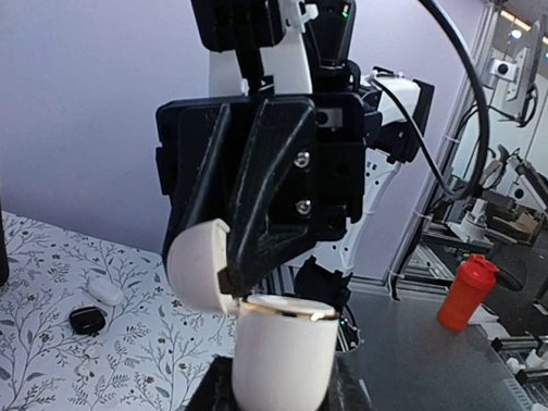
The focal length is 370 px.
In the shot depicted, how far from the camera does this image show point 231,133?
5.70 inches

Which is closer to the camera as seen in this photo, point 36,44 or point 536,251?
point 36,44

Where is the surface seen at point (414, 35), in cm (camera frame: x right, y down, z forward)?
(28.0, -33.4, 64.3)

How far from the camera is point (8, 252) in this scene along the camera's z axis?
0.563 meters

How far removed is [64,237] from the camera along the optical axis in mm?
675

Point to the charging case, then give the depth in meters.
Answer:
(278, 362), 0.069 meters

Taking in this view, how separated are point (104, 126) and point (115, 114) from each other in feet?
0.113

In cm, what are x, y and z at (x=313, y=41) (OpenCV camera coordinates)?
(2.4, -9.8, 20.6)

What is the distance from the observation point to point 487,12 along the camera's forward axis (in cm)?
61.5

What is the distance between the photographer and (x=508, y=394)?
1.839 feet

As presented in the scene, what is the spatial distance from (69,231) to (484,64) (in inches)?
37.17

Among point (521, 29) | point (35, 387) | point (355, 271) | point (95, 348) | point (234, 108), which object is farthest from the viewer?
point (355, 271)

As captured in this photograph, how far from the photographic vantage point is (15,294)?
48.8 centimetres

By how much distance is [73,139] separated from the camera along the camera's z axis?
0.680 meters

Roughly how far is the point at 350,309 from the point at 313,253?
0.801 feet

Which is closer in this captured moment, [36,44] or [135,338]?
[135,338]

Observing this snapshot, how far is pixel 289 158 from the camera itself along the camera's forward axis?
12.9cm
